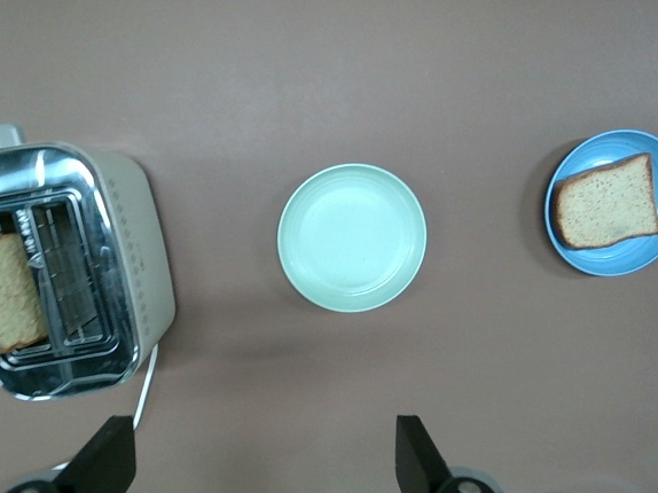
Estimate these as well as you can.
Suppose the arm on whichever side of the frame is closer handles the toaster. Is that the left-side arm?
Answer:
yes
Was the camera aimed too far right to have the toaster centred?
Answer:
yes
